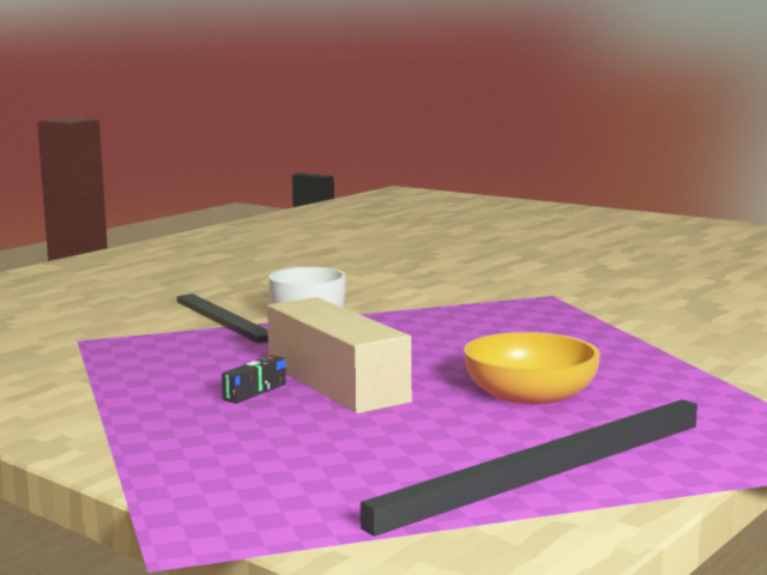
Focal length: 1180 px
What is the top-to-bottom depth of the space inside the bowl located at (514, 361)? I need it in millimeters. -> 23
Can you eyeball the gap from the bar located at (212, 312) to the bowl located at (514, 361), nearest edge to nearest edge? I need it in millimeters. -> 177
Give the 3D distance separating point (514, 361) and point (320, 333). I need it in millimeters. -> 142
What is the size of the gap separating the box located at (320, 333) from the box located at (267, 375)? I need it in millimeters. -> 11
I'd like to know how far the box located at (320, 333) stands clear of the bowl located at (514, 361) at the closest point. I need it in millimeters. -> 39
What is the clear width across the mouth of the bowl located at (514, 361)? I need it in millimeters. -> 81
